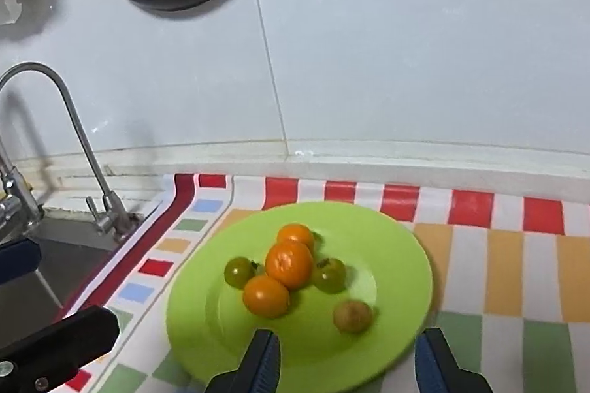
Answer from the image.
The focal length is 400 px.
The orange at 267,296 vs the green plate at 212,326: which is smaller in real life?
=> The orange
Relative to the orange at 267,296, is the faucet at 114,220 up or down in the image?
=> Up
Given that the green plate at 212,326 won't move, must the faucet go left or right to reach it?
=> Right
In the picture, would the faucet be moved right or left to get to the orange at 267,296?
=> Right
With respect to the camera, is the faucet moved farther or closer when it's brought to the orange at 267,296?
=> Closer
